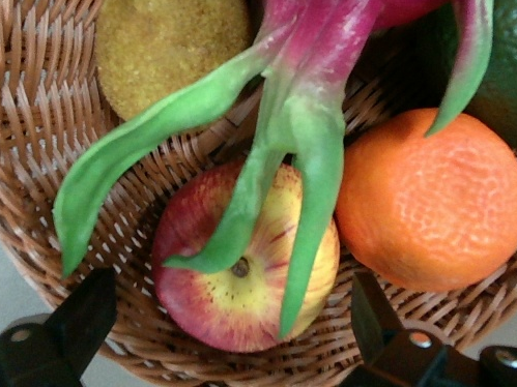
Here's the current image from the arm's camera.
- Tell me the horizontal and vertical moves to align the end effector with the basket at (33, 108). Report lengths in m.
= 0.070 to the left, then 0.076 up
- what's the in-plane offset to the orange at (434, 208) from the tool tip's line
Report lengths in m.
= 0.069 to the right, then 0.043 up
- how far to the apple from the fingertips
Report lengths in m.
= 0.024
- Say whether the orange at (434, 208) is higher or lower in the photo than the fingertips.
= higher
